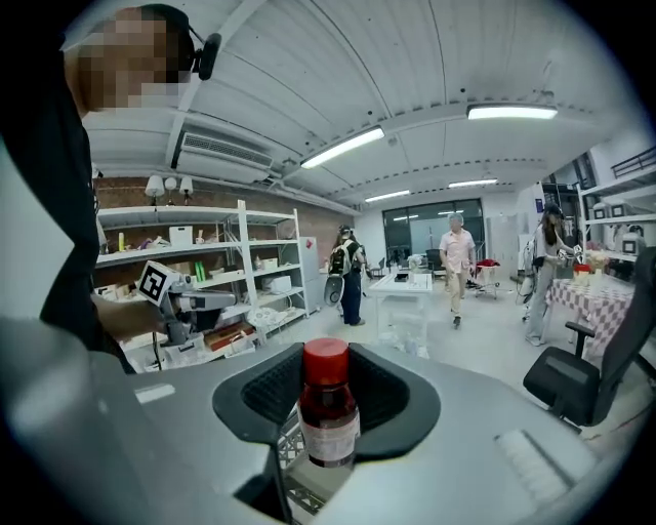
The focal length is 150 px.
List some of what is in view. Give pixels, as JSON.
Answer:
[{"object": "small bottle", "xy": [329, 412]}]

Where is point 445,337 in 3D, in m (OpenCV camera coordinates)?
(1.536, 0.938, 1.625)

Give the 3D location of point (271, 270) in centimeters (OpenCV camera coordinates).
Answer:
(-84.1, 6.5, 224.2)

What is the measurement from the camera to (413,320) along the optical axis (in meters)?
2.21

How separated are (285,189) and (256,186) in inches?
21.12

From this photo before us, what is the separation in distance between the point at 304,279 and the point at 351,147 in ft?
7.29

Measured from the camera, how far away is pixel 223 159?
160.1 cm

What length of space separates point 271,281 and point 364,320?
5.503 ft

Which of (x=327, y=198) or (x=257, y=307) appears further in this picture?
(x=327, y=198)

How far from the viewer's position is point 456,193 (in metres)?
3.65

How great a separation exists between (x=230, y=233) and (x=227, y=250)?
0.922 feet

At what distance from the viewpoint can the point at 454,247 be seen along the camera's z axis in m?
1.90

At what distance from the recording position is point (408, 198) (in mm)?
4489

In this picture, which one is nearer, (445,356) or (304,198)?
(445,356)

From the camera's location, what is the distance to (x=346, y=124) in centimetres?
165.3

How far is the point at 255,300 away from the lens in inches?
78.83

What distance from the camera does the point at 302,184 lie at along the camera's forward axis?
3.42 meters

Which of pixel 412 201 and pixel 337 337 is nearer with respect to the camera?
pixel 337 337
